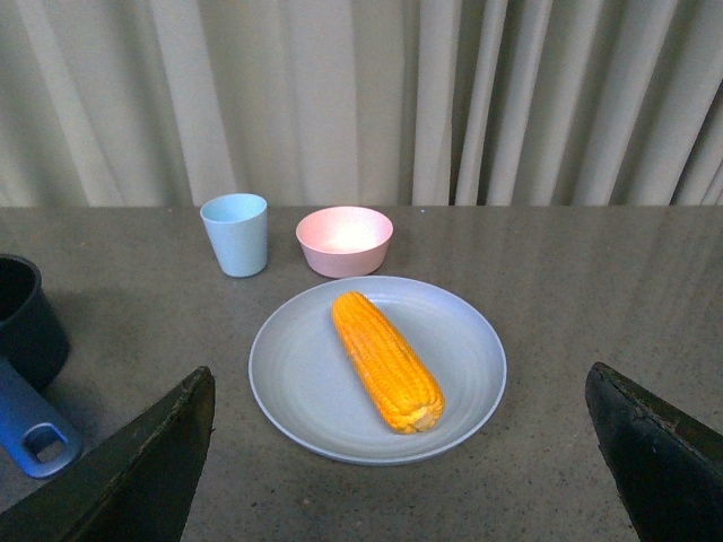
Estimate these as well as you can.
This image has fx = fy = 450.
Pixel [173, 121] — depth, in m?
~0.674 m
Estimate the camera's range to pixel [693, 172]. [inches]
~27.0 in
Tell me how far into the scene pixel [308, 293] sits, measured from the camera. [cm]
~47.7 cm
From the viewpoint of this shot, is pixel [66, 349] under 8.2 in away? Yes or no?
no
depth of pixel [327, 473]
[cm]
~33.7 cm
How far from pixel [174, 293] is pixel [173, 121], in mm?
~295 mm
